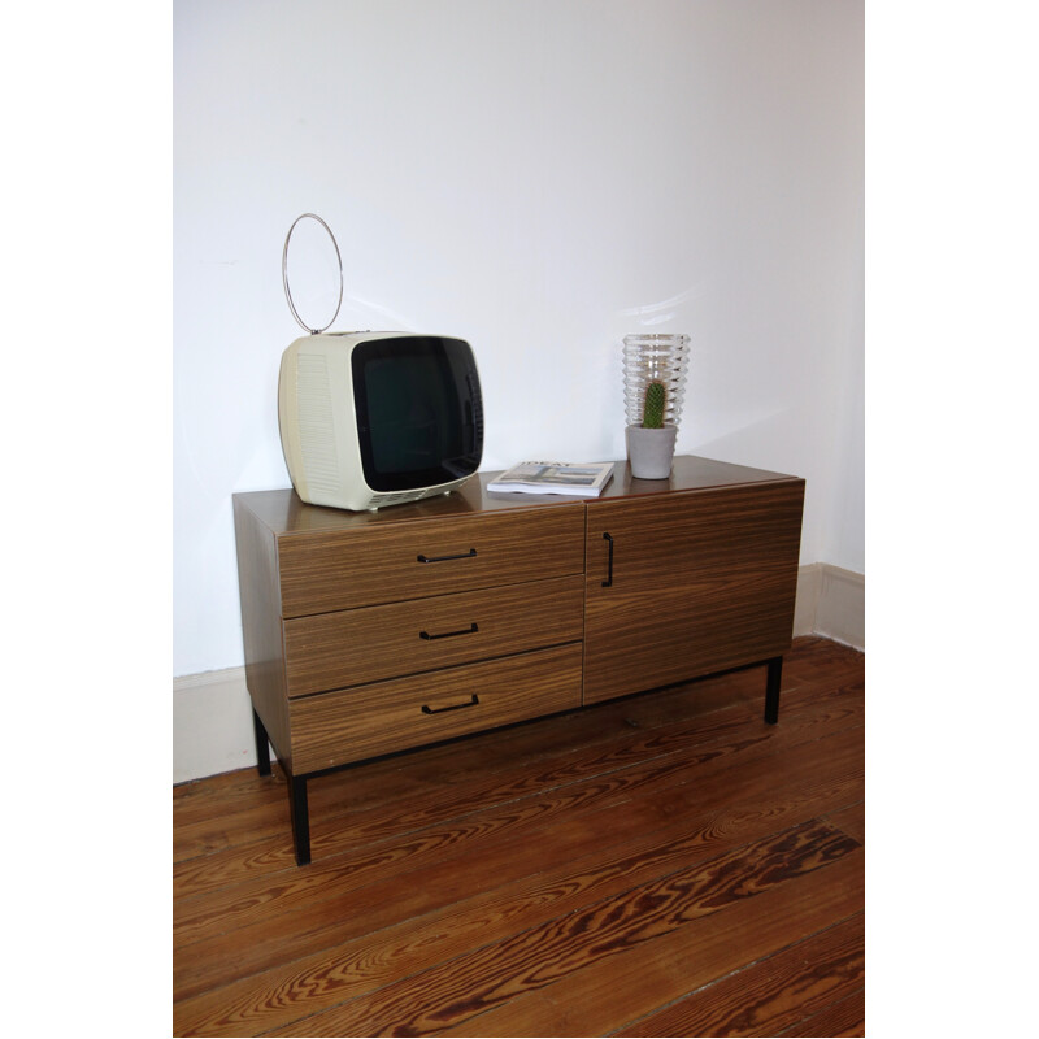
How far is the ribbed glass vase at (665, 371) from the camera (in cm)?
213.3
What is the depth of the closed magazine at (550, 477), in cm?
191.1
